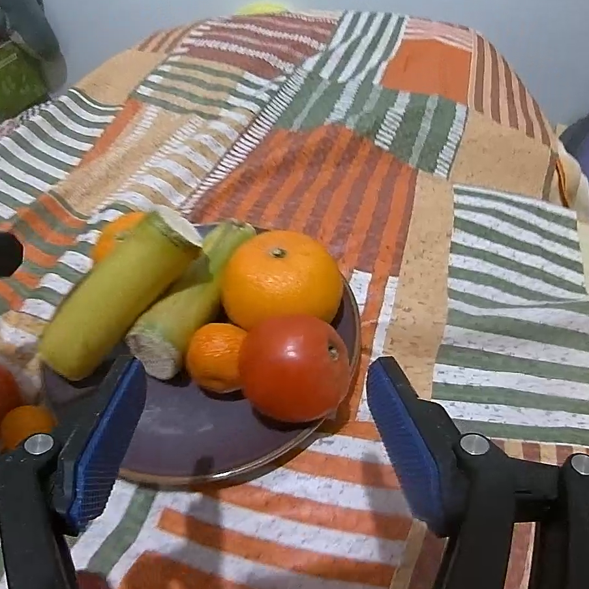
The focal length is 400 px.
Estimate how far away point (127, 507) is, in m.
0.168
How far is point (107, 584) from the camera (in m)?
0.130
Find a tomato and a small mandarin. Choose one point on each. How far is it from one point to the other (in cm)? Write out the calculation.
Tomato: pixel (295, 368), depth ≈ 16.0 cm
Small mandarin: pixel (216, 346), depth ≈ 19.5 cm
Difference across the image ≈ 3.5 cm
Depth difference = 19.5 − 16.0 = 3.5 cm
Straight-line distance = √(difference across the image² + depth difference²) = √(3.5² + 3.5²) = 4.9 cm
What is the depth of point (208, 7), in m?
1.155
